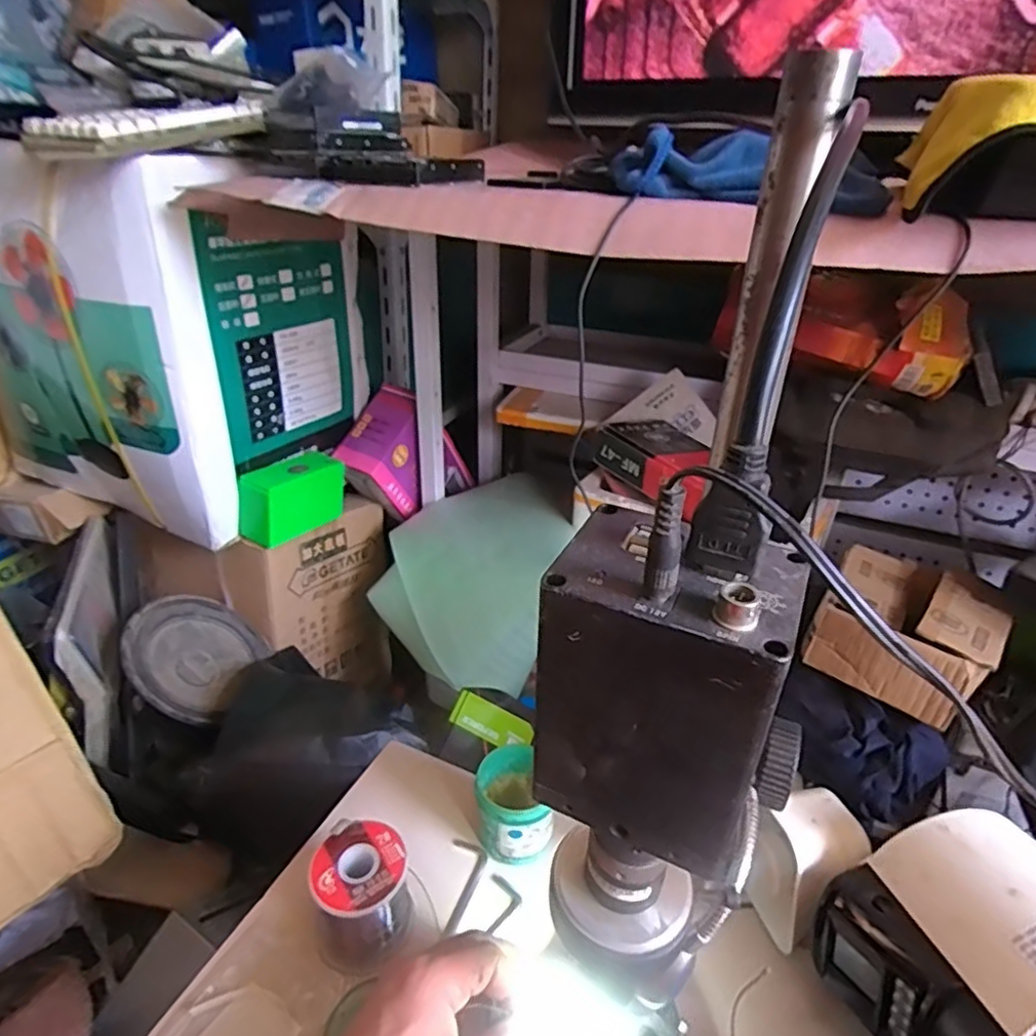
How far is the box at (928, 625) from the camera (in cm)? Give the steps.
Opposite edges: (826, 592), (991, 672)
True size ≈ 26.0 cm
Size in pixels = √((991 − 826)² + (672 − 592)²) = 183 px
Focal length ≈ 640 px
Depth = focal length × true size ÷ size in pixels = 640 × 26.0 ÷ 183 = 90.9 cm
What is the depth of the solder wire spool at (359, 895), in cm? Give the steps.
Opposite edges: (359, 819), (359, 970)
True size ≈ 10.3 cm
Size in pixels = 970 − 819 = 151 px
Depth = focal length × true size ÷ size in pixels = 640 × 10.3 ÷ 151 = 43.7 cm
